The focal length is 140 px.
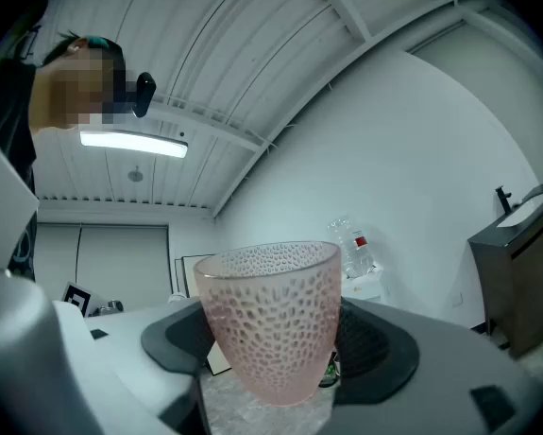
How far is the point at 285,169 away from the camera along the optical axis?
1724mm

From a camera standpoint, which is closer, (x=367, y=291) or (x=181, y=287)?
(x=367, y=291)

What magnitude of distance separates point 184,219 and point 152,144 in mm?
1814

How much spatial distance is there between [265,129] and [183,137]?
42.17 inches

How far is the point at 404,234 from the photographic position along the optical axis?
81.8 centimetres

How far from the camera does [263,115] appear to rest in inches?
63.88

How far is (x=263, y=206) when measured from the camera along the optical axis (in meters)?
1.978

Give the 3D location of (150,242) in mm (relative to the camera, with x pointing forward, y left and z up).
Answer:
(2108, 2192, -430)

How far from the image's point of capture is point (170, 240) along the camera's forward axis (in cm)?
227.8

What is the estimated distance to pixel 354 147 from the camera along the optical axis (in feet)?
3.719

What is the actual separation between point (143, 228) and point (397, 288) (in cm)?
361.1

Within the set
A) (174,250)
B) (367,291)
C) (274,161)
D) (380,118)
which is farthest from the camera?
(174,250)

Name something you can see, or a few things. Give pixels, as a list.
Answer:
- cup [271,315]

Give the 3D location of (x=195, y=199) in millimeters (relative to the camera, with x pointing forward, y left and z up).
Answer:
(2605, 1500, 372)

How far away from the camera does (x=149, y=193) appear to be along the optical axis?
2023mm

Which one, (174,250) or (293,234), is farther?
(174,250)

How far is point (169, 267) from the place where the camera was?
2112 mm

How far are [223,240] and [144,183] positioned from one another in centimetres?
175.0
